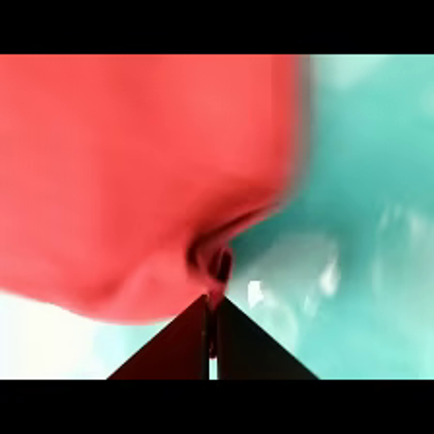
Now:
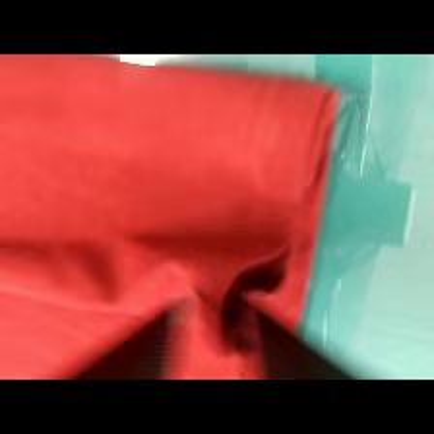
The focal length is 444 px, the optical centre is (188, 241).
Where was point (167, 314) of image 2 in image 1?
on the gripper
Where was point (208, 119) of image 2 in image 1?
out of view
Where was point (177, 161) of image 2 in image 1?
out of view
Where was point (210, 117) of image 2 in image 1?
out of view
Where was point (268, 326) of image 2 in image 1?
on the gripper
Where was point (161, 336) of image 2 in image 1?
on the gripper
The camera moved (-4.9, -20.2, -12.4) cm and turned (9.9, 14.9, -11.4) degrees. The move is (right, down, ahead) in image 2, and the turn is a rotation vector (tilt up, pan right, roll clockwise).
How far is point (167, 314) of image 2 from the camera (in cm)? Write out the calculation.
In image 1: it moves with the camera, so can't triangulate
Estimated depth ≈ 14.7 cm
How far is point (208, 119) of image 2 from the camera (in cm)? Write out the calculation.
In image 1: out of view, so can't triangulate
Estimated depth ≈ 18.0 cm
